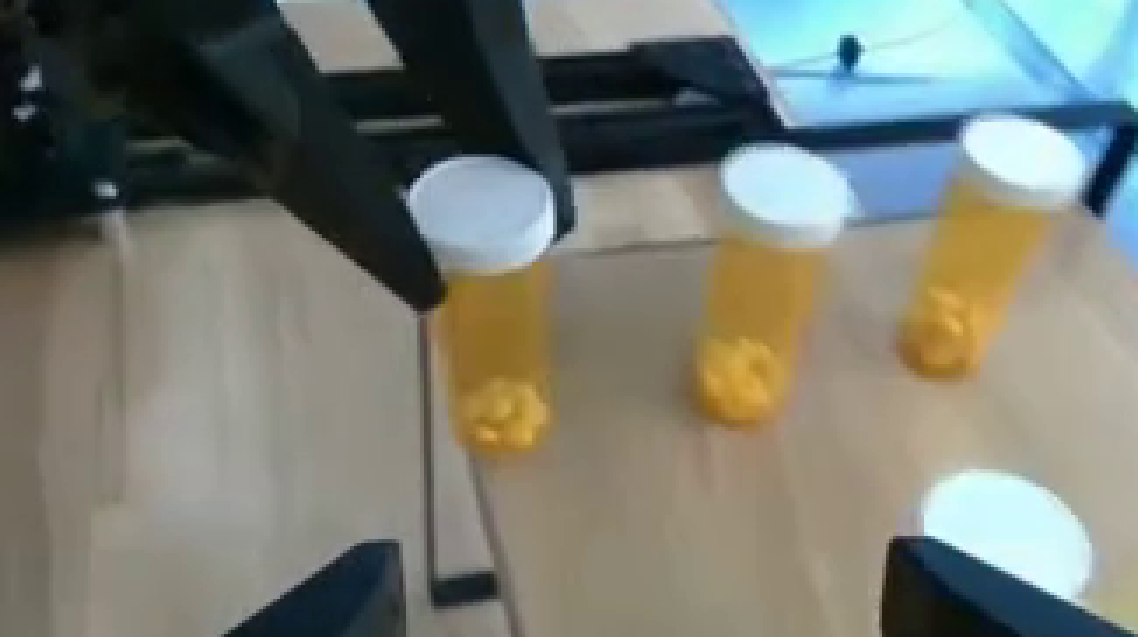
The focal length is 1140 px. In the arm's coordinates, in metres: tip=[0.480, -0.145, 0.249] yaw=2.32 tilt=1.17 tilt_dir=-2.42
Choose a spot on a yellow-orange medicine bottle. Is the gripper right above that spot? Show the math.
Yellow-orange medicine bottle: at (481, 201)
Where the gripper would land: below the picture
Error right in the picture ≈ -0.023 m
Error up in the picture ≈ 0.121 m
Picture right, in the arm's axes = (cos(yaw), sin(yaw)) = (cos(2.32), sin(2.32)) = (-0.681, 0.732)
Picture up, in the arm's axes = (-sin(yaw), cos(yaw)) = (-0.732, -0.681)
Move = error right × picture right + error up × picture up = -0.023 × (-0.681, 0.732) + 0.121 × (-0.732, -0.681) = (-0.073, -0.099) m
Goal = tip + move = (0.480, -0.145) + (-0.073, -0.099) = (0.407, -0.244) m
Length of the move = √((-0.073)² + (-0.099)²) = 0.123 m
Lined up (within 0.02 m)? 0.123 ≥ 0.02, so no
